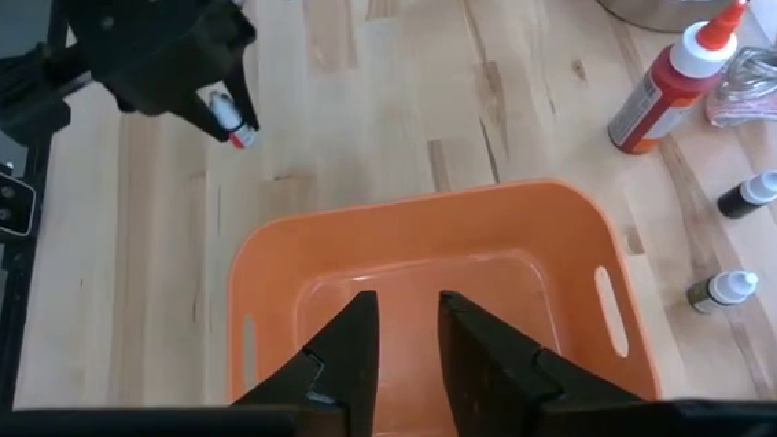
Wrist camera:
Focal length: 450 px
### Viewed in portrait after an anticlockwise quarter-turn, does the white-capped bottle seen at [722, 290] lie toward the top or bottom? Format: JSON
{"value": "top"}

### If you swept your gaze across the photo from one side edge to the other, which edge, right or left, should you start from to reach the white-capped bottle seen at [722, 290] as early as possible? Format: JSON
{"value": "right"}

